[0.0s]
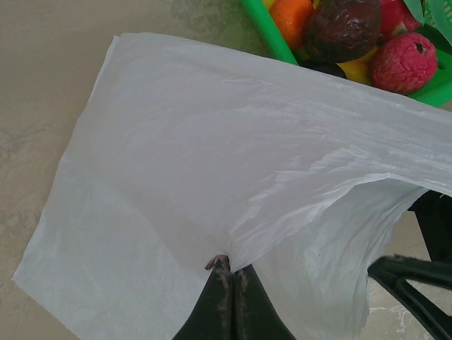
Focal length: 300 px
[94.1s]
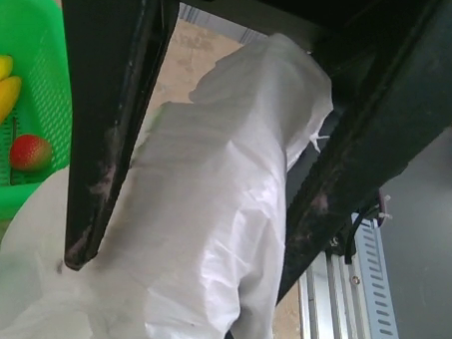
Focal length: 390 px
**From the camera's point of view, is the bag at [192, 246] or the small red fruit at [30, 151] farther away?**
The small red fruit lies farther out.

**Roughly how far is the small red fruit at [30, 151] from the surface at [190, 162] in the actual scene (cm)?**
They're about 31.7 centimeters apart.

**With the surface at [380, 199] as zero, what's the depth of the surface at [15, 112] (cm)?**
Just about -18.4 centimeters.

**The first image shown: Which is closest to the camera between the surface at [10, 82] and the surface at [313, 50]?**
It looks like the surface at [313, 50] is nearer.

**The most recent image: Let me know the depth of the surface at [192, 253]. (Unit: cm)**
7.1 centimeters.

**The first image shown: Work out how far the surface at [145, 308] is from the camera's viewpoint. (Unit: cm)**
It's roughly 33.5 centimeters from the lens.

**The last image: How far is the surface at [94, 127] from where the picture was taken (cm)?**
Estimated at 6.9 centimeters.

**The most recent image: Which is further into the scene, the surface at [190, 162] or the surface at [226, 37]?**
The surface at [226, 37] is the farther one.

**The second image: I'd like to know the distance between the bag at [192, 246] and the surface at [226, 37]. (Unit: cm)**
I get 63.4 centimeters.

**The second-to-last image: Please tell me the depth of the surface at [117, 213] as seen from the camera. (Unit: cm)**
It's about 33.8 centimeters away.

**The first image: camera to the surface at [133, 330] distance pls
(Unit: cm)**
Somewhere near 33.9 centimeters.

